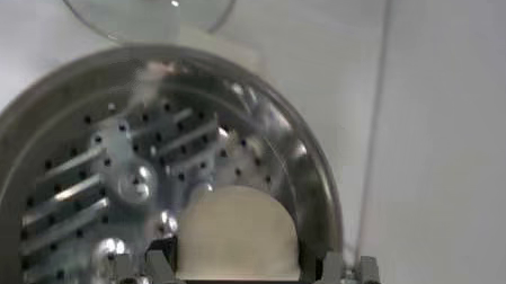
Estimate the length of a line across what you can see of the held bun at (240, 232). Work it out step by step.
Real size ≈ 7.1 cm
Opposite edges: (179, 232), (296, 233)
Size in the image = √((296 − 179)² + (233 − 232)²) = 117 px
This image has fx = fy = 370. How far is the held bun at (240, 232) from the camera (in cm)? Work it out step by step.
Depth = focal length × real size ÷ size in the image = 370 × 7.1 ÷ 117 = 22.5 cm
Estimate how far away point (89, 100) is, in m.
0.349
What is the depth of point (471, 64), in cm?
43.8
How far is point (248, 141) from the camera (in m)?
0.378
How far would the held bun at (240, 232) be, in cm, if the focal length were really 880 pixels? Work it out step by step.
Depth = focal length × real size ÷ size in the image = 880 × 7.1 ÷ 117 = 53.4 cm
